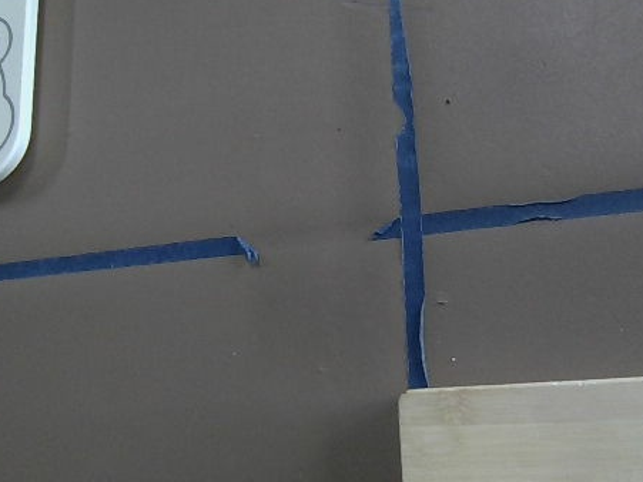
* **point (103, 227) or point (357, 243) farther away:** Point (103, 227)
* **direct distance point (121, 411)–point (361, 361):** 13 centimetres
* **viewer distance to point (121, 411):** 34 centimetres
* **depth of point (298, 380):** 31 centimetres
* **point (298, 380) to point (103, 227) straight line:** 14 centimetres
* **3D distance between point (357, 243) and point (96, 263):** 15 centimetres
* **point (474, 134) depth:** 31 centimetres
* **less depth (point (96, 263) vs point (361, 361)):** Point (361, 361)
